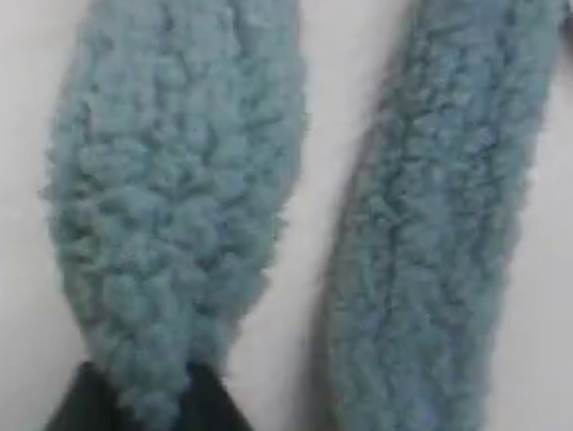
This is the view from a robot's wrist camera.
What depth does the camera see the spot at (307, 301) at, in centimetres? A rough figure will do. 21
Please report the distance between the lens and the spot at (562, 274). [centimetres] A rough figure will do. 22
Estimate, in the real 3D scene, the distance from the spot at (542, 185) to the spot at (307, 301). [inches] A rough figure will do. 2
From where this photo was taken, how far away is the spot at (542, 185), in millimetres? 222
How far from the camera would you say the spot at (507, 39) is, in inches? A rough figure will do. 8
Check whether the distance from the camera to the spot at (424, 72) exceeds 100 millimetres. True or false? true
